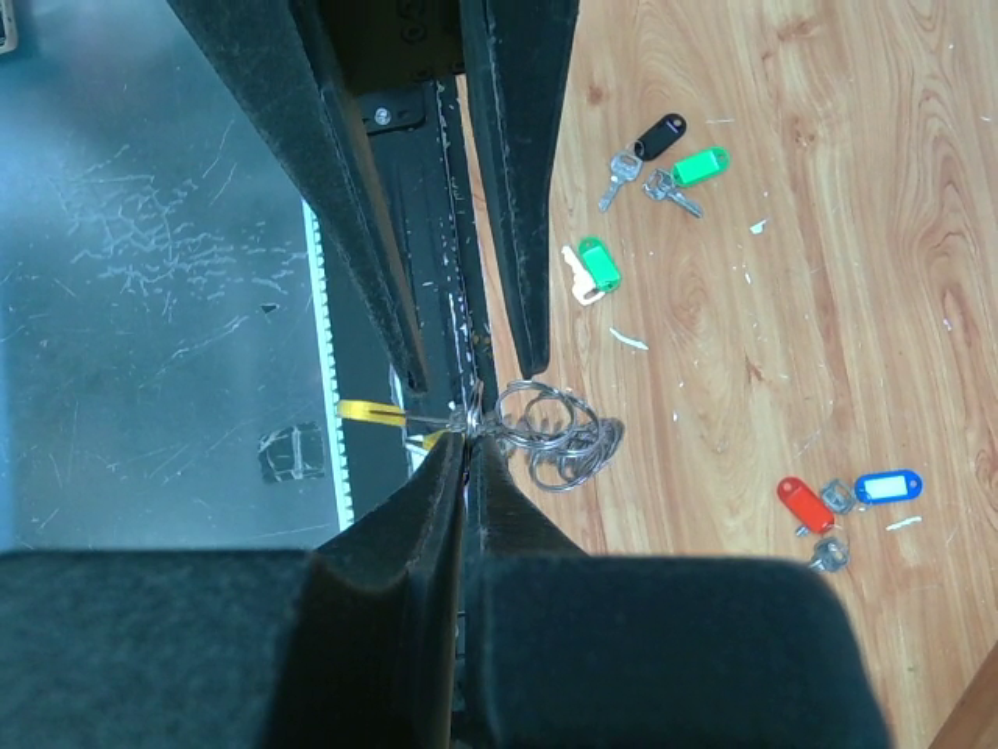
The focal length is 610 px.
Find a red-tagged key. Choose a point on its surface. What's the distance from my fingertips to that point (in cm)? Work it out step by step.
Where the fingertips would meet: pixel (467, 450), depth ≈ 14.9 cm
Red-tagged key: pixel (796, 492), depth ≈ 46.5 cm
Ahead = object depth - fingertip depth = 46.5 - 14.9 = 31.6 cm
Right of the fingertips ≈ 23.9 cm
Down from the fingertips ≈ 7.4 cm
Total distance = sqrt(ahead^2 + right^2 + down^2) = sqrt(31.6^2 + 23.9^2 + 7.4^2) = 40.3 cm
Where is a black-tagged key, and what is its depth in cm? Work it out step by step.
Position in the image: (666, 131)
Edge pixels: (637, 156), (682, 117)
Size in the image = sqrt((682 - 637)^2 + (156 - 117)^2) = 60 px
Actual size ≈ 5.0 cm
Distance = focal length * actual size / size in the image = 610 * 5.0 / 60 = 50.8 cm
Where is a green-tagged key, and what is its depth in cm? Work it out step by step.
Position in the image: (705, 164)
Edge pixels: (674, 177), (728, 155)
Size in the image = sqrt((728 - 674)^2 + (177 - 155)^2) = 58 px
Actual size ≈ 4.7 cm
Distance = focal length * actual size / size in the image = 610 * 4.7 / 58 = 49.4 cm
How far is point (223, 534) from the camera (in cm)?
51.8
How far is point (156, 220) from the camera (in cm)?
54.6
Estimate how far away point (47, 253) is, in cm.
55.7
